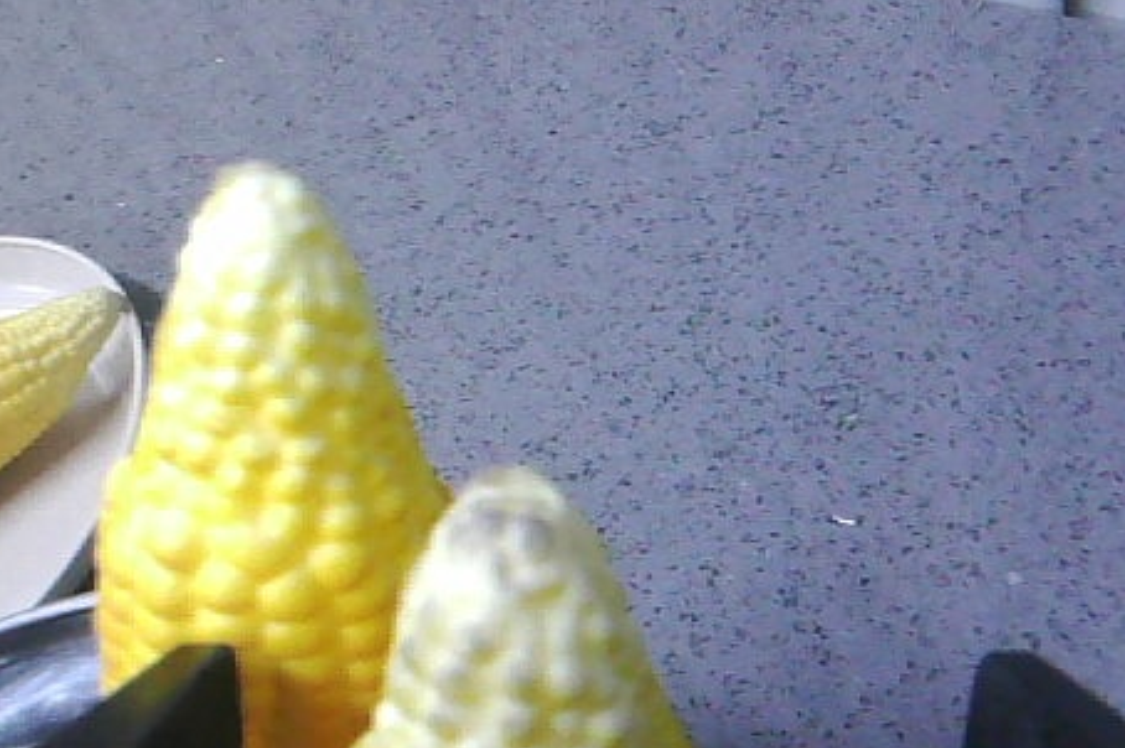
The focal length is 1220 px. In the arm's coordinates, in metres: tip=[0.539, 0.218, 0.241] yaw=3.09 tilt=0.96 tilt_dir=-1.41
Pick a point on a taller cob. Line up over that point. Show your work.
Taller cob: at (268, 447)
Spot straight below the gripper: (608, 729)
Offset right in the picture ≈ -0.024 m
Offset up in the picture ≈ 0.019 m
Picture right, in the arm's axes = (cos(yaw), sin(yaw)) = (cos(3.09), sin(3.09)) = (-0.999, 0.052)
Picture up, in the arm's axes = (-sin(yaw), cos(yaw)) = (-0.052, -0.999)
Move = offset right · picture right + offset up · picture up = -0.024 · (-0.999, 0.052) + 0.019 · (-0.052, -0.999) = (0.023, -0.020) m
Target = tip + move = (0.539, 0.218) + (0.023, -0.020) = (0.562, 0.198) m
Length of the move = √(0.023² + (-0.020)²) = 0.030 m
Lined up to begin with (within 0.02 m)? 0.030 ≥ 0.02, so no
